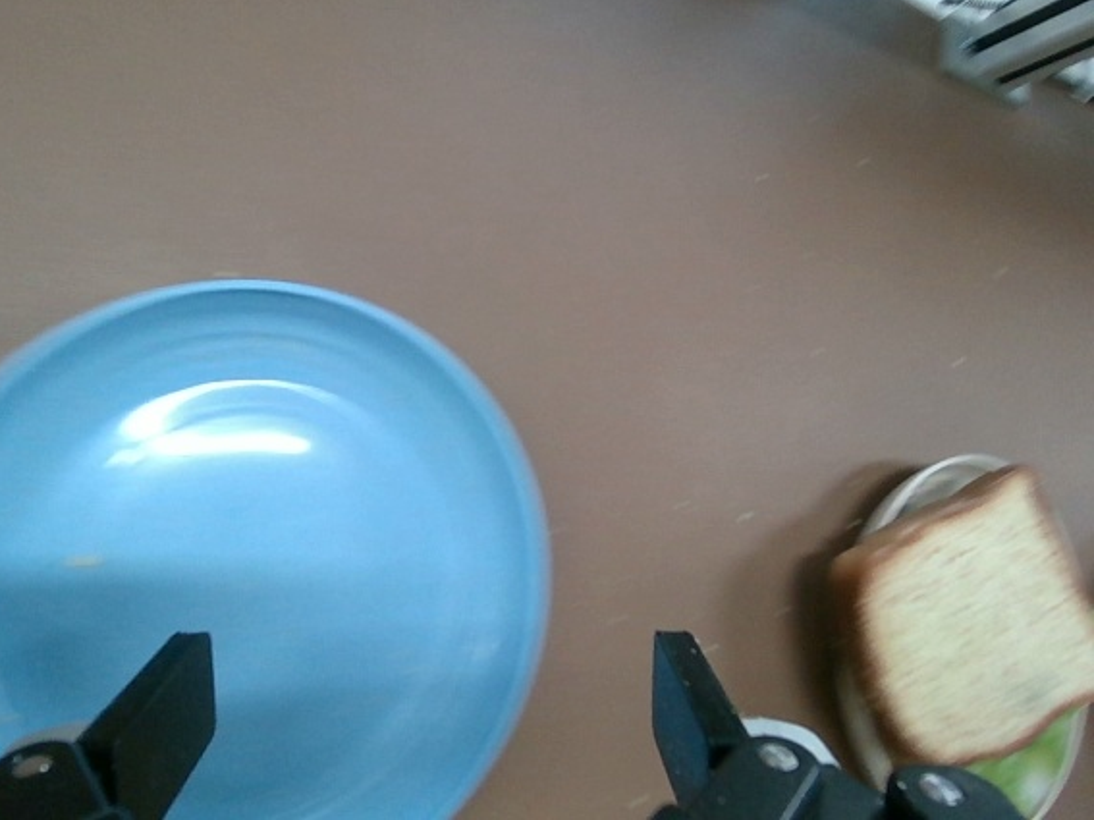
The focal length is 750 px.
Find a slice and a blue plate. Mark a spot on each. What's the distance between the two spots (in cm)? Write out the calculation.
Slice: pixel (963, 606), depth: about 35.5 cm
Blue plate: pixel (259, 464), depth: about 25.4 cm
Difference across the image: about 31.7 cm
Depth difference = 35.5 - 25.4 = 10.1 cm
Straight-line distance = sqrt(difference across the image^2 + depth difference^2) = sqrt(31.7^2 + 10.1^2) = 33.3 cm
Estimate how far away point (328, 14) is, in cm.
29.2
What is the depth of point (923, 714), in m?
0.334
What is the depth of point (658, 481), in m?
0.340
